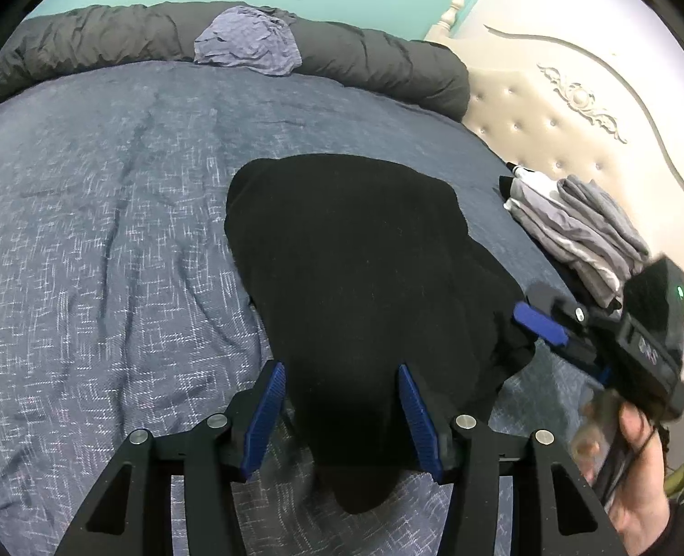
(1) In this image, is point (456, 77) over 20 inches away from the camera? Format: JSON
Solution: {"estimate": true}
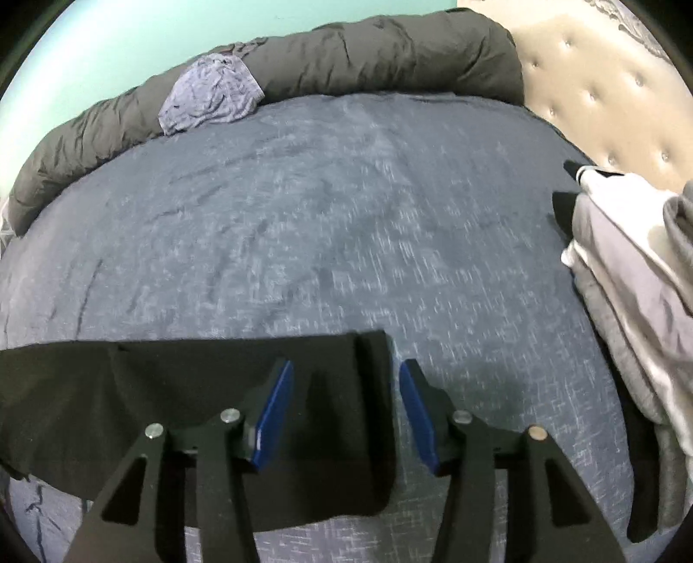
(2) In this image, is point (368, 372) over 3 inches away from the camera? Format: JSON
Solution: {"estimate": true}
